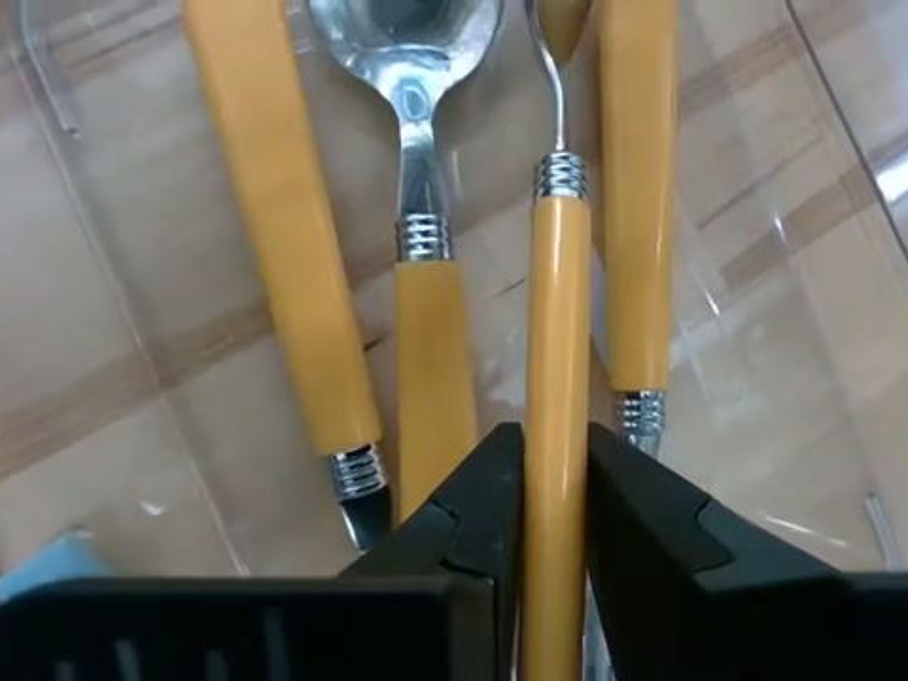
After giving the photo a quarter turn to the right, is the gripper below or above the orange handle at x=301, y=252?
below
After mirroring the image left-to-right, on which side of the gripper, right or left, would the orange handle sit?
right
